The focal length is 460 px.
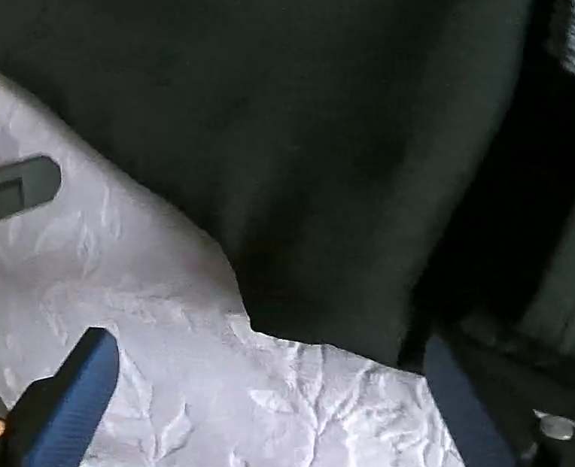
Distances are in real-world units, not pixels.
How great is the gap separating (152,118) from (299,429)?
0.142m

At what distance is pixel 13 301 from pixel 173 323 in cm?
9.3

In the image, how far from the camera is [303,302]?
0.518ft

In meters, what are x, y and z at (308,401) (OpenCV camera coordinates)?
(0.009, 0.066, 0.175)

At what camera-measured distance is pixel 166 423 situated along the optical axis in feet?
0.615

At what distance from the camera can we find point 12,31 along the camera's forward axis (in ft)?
0.657

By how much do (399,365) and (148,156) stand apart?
5.04 inches

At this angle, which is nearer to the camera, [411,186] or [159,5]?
[411,186]

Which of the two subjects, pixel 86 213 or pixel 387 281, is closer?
pixel 387 281

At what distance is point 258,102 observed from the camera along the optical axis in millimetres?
174

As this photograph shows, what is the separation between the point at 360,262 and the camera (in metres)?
0.155

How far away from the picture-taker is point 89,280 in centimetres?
19.5

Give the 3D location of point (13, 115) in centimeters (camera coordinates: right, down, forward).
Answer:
(-14.2, -6.0, 20.5)

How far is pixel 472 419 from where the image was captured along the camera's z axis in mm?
87

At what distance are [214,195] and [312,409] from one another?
0.302 feet

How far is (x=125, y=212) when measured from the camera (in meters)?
0.190

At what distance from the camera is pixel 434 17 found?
0.159 m

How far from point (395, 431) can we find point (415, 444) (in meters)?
0.011

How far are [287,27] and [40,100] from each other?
0.420 feet

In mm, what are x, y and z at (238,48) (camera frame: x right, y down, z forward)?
(-20, -75, 176)

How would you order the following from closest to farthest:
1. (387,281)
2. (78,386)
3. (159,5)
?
(78,386) → (387,281) → (159,5)

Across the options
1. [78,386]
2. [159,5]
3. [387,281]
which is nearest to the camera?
[78,386]
